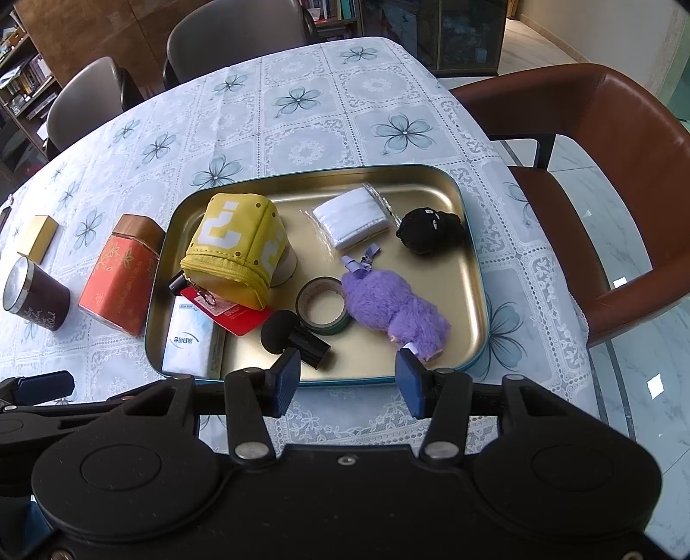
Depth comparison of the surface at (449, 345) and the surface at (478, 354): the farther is the surface at (449, 345).
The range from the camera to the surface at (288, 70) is 0.500 m.
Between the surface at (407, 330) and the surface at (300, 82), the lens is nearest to the surface at (407, 330).
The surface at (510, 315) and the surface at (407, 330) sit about 0.111 m from each other.
